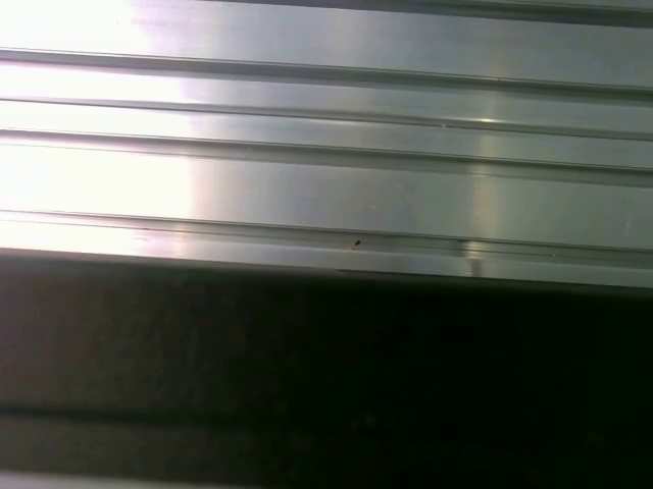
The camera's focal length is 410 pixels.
Query: Say the depth of the aluminium slats located at (327, 173). Report lengths in inches.
Result: 7.8
Query: Say the depth of the point at (346, 367). Report lengths in inches.
Result: 6.7
Query: Say the depth of the point at (516, 249). Report lengths in inches.
Result: 7.8
Query: Say the depth of the point at (268, 122). Report lengths in inches.
Result: 7.7
Query: Say the depth of the point at (61, 71). Report lengths in inches.
Result: 7.7
Query: Say the depth of the point at (537, 217). Report lengths in inches.
Result: 7.8
